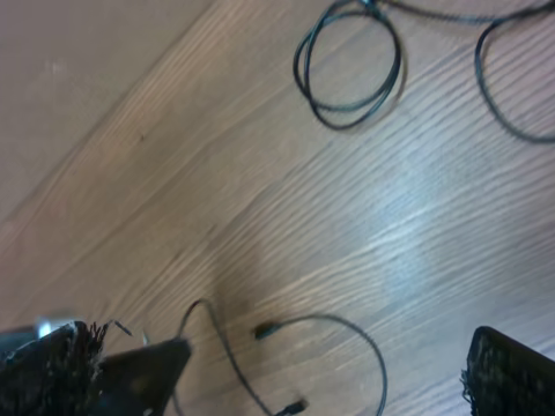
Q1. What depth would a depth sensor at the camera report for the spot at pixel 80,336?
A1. around 8.5 centimetres

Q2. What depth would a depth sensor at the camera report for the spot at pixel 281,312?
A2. around 47.3 centimetres

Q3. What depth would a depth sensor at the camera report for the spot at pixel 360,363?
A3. around 42.9 centimetres

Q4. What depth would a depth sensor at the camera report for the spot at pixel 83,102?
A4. around 56.3 centimetres

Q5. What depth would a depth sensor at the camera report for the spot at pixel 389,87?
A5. around 40.6 centimetres

